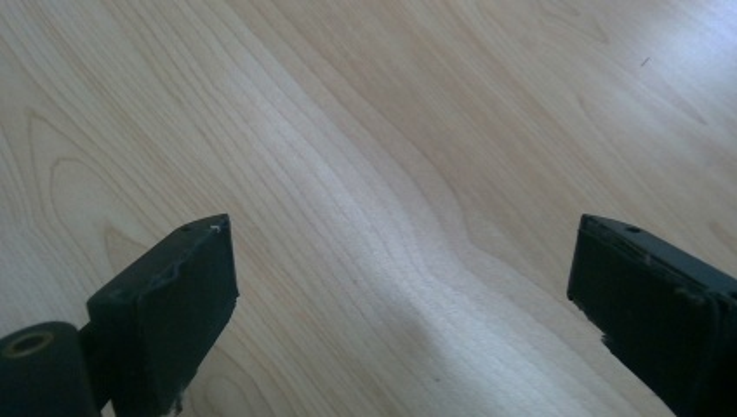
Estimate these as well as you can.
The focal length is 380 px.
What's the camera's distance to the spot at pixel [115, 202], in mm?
approximately 165mm
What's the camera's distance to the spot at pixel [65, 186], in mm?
approximately 166mm
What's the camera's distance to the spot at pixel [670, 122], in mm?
approximately 213mm
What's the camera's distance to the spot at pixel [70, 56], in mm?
approximately 188mm
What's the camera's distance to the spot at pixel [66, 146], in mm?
approximately 172mm
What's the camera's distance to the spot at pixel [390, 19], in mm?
approximately 218mm
